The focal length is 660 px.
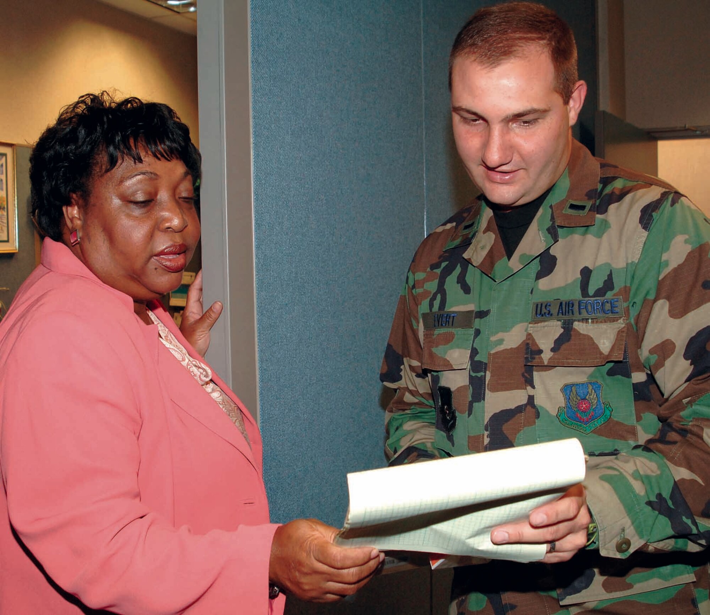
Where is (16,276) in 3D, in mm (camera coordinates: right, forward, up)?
(-1467, 2846, 132)

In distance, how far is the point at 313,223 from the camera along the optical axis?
1.73 m

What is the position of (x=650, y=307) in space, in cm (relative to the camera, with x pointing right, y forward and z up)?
(50, 111, 0)

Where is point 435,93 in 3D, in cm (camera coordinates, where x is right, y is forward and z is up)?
(27, 221, 72)

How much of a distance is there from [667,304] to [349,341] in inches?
37.3

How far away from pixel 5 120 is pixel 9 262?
64 cm

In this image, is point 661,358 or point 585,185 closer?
point 661,358

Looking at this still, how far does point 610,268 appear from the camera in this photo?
1175 millimetres

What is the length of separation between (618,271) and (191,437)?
2.61 feet

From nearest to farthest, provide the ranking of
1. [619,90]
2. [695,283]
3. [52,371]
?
[52,371], [695,283], [619,90]

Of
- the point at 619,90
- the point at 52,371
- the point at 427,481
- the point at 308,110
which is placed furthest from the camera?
the point at 619,90

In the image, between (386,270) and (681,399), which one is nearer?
(681,399)

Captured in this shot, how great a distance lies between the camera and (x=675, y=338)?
3.47ft

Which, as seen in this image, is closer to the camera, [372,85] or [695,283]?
[695,283]

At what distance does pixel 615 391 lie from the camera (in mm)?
1154

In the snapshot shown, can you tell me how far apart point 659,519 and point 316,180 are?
1.13m

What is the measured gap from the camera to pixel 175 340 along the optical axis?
1272mm

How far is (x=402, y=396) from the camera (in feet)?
4.91

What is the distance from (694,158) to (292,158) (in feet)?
14.3

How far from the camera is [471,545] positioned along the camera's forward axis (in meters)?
0.86

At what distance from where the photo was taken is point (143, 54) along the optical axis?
3.85 metres

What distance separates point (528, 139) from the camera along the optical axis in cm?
119

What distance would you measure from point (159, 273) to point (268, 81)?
0.68 m
